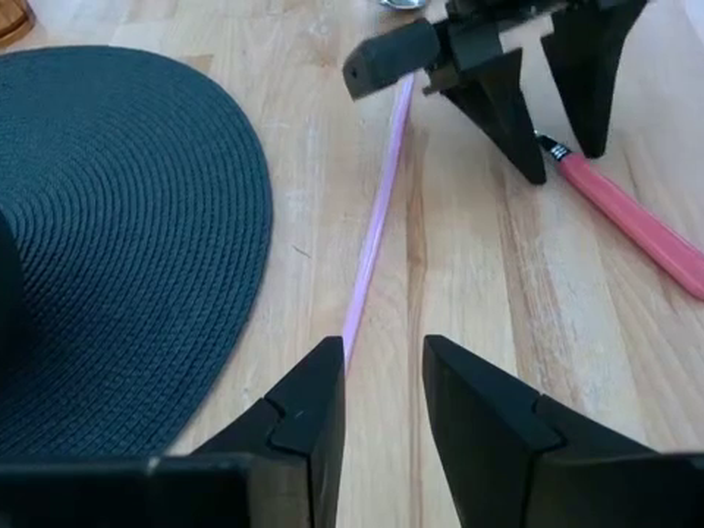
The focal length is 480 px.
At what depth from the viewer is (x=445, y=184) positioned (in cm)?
26.9

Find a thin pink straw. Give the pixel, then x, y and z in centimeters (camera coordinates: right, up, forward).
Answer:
(374, 220), at (1.2, 2.4, 26.1)

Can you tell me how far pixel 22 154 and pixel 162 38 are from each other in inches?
5.55

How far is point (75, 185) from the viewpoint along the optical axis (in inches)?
11.40

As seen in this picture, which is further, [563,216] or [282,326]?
[563,216]

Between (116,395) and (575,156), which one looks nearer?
(116,395)

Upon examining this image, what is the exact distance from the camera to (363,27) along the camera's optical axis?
1.159 feet

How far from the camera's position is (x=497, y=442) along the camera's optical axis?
68 millimetres

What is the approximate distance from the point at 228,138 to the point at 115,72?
0.125 metres

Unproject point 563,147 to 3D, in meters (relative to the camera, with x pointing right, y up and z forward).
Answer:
(0.118, 0.065, 0.269)

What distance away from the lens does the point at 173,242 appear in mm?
261

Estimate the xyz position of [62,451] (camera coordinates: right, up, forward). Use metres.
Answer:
(-0.129, -0.083, 0.204)

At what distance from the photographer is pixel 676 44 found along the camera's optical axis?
1.030 ft

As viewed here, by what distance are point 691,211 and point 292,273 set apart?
20.7 centimetres

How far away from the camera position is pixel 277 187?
0.916 feet

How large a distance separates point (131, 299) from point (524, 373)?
0.640 feet

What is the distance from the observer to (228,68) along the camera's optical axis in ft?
1.125

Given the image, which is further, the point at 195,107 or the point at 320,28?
the point at 320,28
